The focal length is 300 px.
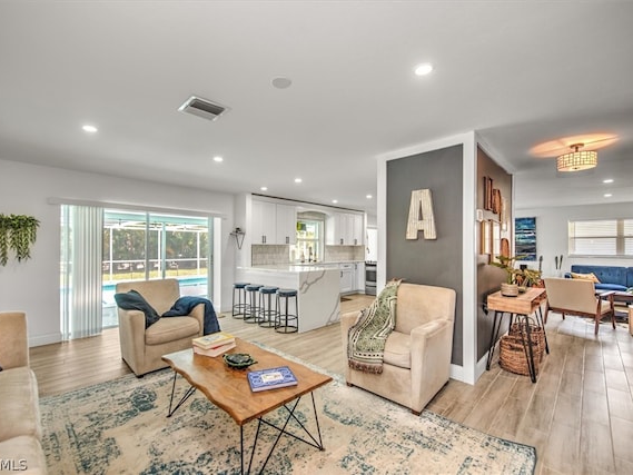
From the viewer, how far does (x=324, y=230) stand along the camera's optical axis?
28.3ft

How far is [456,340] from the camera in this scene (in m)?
3.17

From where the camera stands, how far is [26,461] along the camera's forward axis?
1212mm

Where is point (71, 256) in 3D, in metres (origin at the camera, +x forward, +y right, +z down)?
(4.39, -3.68, 0.28)

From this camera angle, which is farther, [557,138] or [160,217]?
[160,217]

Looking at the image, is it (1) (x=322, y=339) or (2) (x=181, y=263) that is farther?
(2) (x=181, y=263)

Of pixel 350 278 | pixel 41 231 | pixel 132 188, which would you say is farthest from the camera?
pixel 350 278

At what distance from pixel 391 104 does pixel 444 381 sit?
8.35 ft

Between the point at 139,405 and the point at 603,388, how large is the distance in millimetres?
4309

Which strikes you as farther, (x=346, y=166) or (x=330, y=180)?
(x=330, y=180)

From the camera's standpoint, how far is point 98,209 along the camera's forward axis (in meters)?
4.60

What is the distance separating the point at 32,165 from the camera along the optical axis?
403 centimetres

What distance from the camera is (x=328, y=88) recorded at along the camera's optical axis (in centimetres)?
218

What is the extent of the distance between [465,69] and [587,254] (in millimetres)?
8803

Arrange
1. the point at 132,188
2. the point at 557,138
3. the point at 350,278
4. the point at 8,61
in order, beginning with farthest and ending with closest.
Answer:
1. the point at 350,278
2. the point at 132,188
3. the point at 557,138
4. the point at 8,61

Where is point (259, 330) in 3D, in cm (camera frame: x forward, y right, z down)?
(482, -92, 150)

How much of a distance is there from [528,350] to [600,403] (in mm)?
604

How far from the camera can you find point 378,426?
231cm

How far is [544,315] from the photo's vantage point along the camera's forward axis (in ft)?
18.2

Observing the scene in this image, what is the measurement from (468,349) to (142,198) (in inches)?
205

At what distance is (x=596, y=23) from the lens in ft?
5.27

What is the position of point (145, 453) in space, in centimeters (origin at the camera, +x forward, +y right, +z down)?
(194, -113, 142)

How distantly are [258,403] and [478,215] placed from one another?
274 cm
